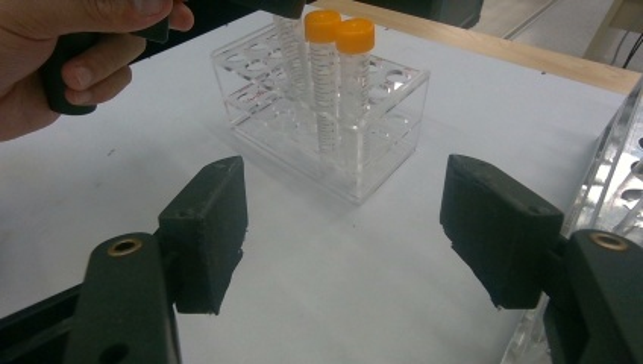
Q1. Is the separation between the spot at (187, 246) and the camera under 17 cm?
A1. yes

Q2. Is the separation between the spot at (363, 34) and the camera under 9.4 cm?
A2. no

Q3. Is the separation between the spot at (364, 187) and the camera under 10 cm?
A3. no

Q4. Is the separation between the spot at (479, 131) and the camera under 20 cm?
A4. no

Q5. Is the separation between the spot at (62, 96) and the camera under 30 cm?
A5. yes

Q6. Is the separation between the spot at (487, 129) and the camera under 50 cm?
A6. yes

